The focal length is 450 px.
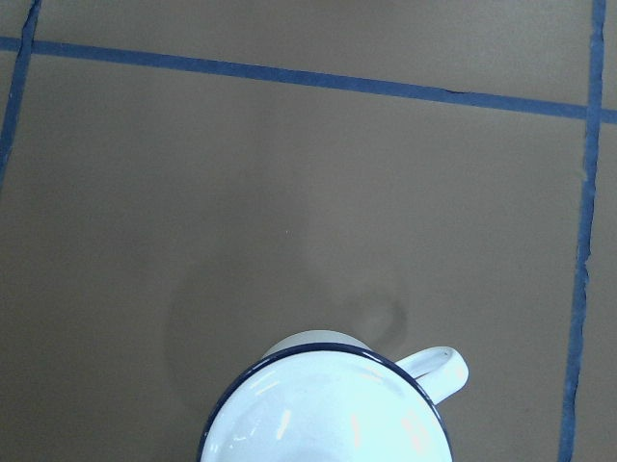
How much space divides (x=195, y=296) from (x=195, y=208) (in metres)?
0.059

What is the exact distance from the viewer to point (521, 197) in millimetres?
299

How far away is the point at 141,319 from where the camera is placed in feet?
0.963

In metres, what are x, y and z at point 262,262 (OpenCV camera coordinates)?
(-0.031, 0.019, 0.297)

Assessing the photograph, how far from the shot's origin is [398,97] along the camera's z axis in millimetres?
306

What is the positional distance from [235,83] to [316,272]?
0.141 metres

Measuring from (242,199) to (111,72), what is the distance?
12.8 centimetres

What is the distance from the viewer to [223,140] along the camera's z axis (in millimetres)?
304

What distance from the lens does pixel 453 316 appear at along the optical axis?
0.961 ft

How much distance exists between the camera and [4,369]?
0.291m

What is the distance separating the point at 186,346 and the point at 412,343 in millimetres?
147

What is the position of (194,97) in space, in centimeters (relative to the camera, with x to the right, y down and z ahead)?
(-7.8, -9.3, 30.7)

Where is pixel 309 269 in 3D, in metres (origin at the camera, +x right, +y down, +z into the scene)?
(0.001, 0.024, 0.296)

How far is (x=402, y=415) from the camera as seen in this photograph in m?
0.184

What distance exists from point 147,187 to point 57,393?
0.478ft

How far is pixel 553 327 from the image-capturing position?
0.292m

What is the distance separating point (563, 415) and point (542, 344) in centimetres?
4.7

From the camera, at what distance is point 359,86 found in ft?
1.006
